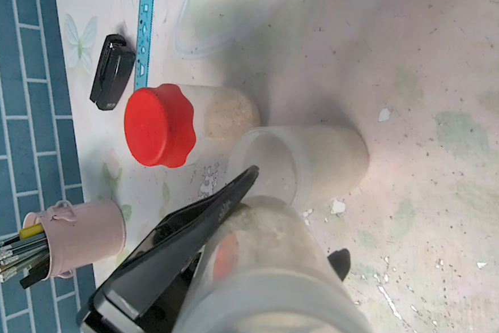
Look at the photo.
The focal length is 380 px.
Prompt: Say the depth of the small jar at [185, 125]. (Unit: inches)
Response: 13.2 inches

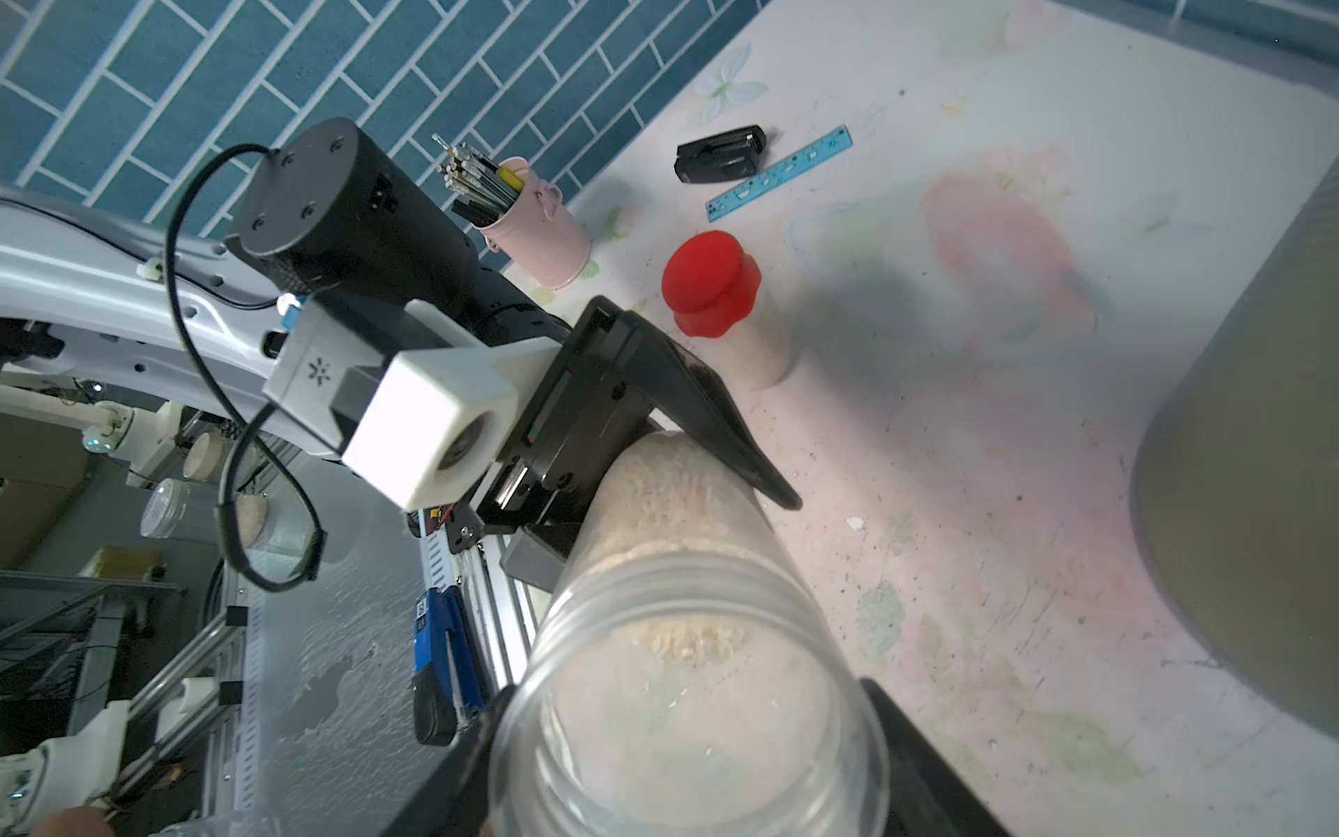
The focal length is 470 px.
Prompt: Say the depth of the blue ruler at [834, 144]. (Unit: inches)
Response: 19.1 inches

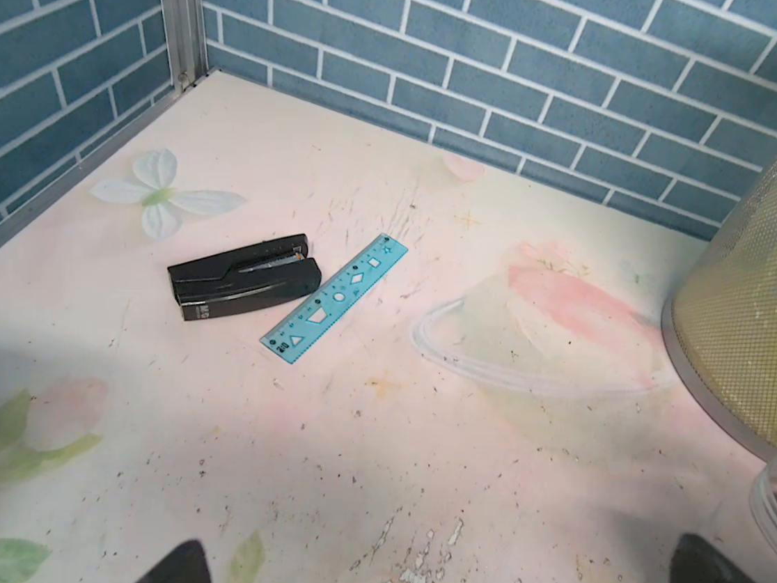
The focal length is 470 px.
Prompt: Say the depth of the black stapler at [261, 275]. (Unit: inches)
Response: 13.7 inches

